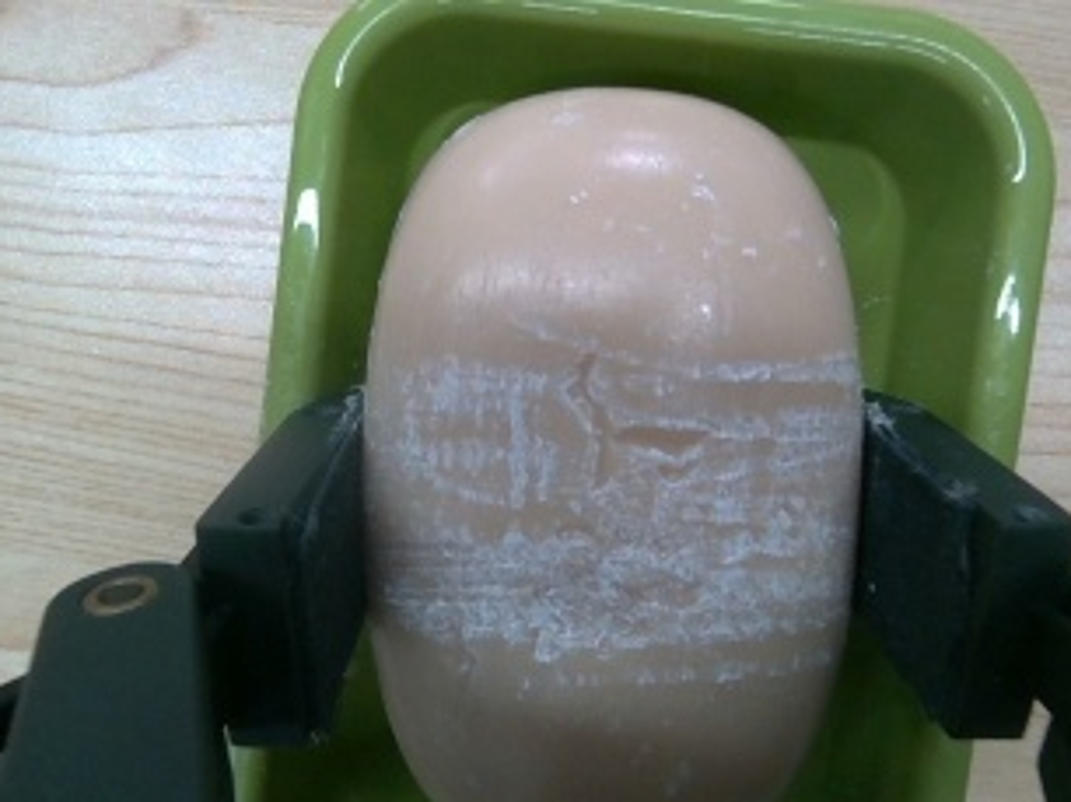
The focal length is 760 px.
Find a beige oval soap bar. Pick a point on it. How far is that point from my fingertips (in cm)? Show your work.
Where the fingertips would meet: at (618, 478), depth: about 11.2 cm
Beige oval soap bar: at (614, 429), depth: about 7.2 cm
Forward = object depth - fingertip depth = 7.2 - 11.2 = -4.0 cm
Right of the fingertips: about -0.4 cm
Down from the fingertips: about -0.8 cm
Straight-line distance = sqrt(forward^2 + right^2 + down^2) = sqrt((-4.0)^2 + (-0.4)^2 + (-0.8)^2) = 4.1 cm
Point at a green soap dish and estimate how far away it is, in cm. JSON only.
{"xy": [901, 110], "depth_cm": 9.3}
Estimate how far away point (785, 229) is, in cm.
7.5
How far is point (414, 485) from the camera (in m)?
0.078
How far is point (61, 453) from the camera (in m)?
0.129
